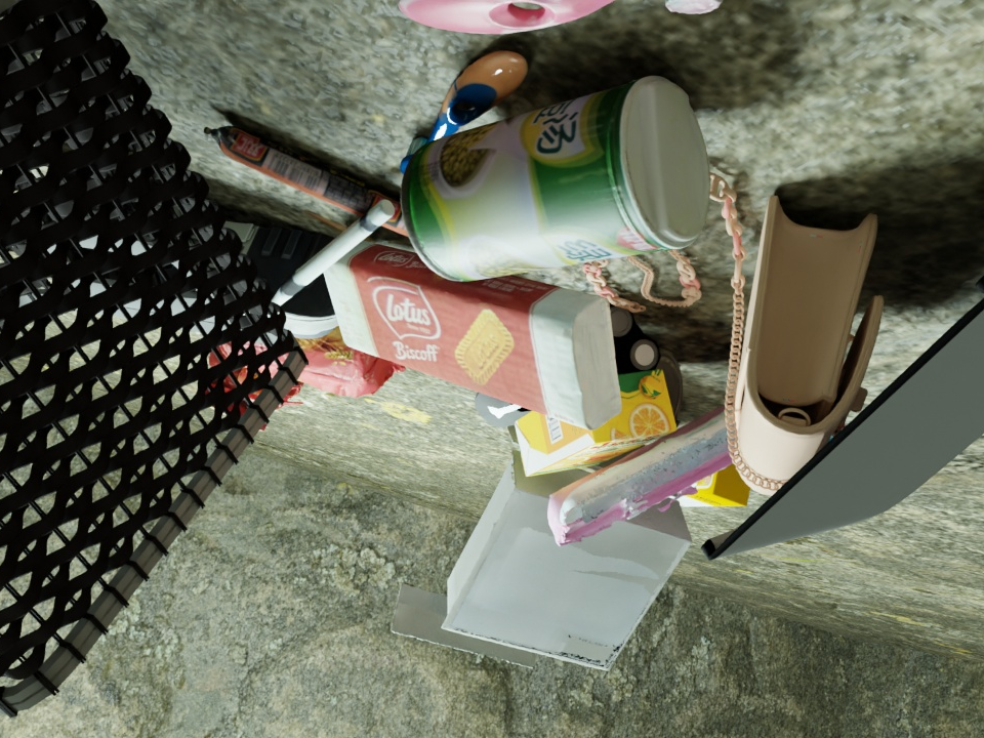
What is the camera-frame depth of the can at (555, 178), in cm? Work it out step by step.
Opposite edges: (409, 236), (706, 150)
Real size across the view ≈ 13.1 cm
Apparent size = √((706 - 409)² + (236 - 150)²) = 309 px
Focal length ≈ 940 px
Depth = focal length × real size / apparent size = 940 × 13.1 / 309 = 39.9 cm
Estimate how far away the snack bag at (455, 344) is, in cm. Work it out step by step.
Opposite edges: (324, 277), (618, 376)
Real size across the view ≈ 19.0 cm
Apparent size = √((618 - 324)² + (376 - 277)²) = 310 px
Depth = focal length × real size / apparent size = 940 × 19.0 / 310 = 57.6 cm
